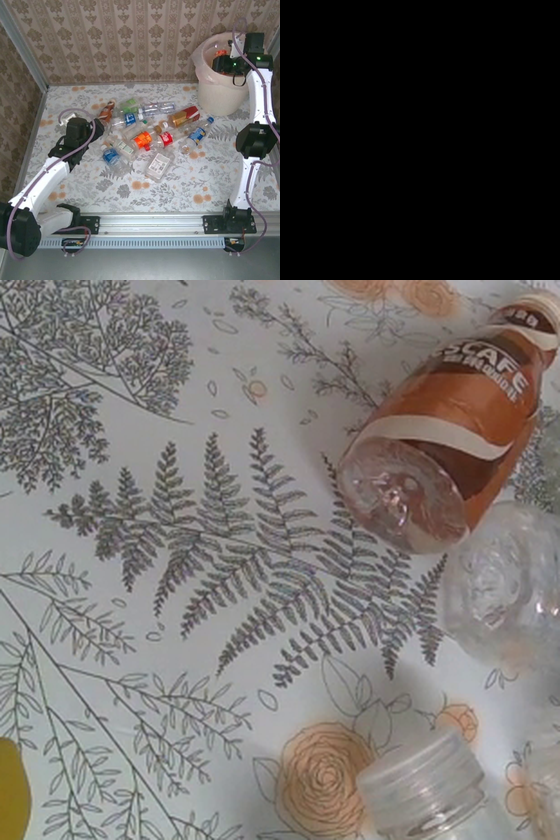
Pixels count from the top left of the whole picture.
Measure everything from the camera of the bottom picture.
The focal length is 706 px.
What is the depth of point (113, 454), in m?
0.27
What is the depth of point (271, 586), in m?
0.27
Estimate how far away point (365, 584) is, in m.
0.29
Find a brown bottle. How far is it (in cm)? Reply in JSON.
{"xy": [450, 422], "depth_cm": 25.2}
